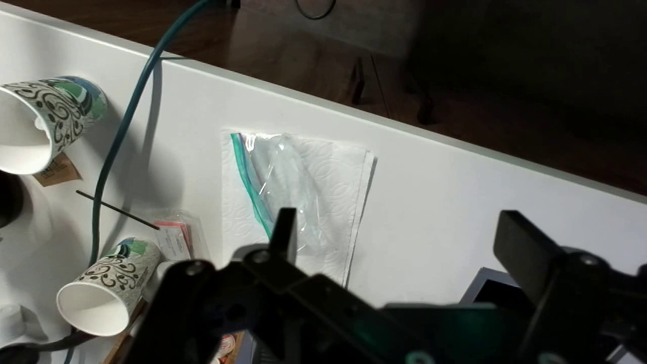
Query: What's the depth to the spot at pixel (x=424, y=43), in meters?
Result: About 1.191 m from the camera.
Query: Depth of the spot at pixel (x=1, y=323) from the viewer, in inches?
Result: Around 23.1 in.
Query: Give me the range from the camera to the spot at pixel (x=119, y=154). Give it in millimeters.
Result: Somewhere near 475 mm.
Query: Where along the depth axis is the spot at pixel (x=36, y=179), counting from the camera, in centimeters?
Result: Somewhere near 49.7 cm.
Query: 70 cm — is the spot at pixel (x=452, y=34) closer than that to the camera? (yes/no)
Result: No.
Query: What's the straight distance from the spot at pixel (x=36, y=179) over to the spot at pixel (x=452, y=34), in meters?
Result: Around 1.136 m, point to point.
